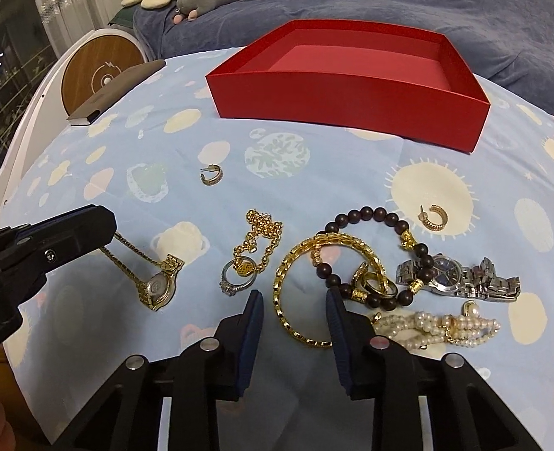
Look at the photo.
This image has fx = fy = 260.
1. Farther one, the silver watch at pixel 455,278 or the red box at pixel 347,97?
the red box
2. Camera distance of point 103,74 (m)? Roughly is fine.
0.76 m
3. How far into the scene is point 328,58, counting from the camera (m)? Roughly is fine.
0.29 m
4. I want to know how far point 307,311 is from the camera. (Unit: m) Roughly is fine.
0.12 m
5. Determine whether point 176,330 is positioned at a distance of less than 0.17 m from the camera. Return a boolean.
true
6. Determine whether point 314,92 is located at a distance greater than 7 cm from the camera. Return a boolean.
true
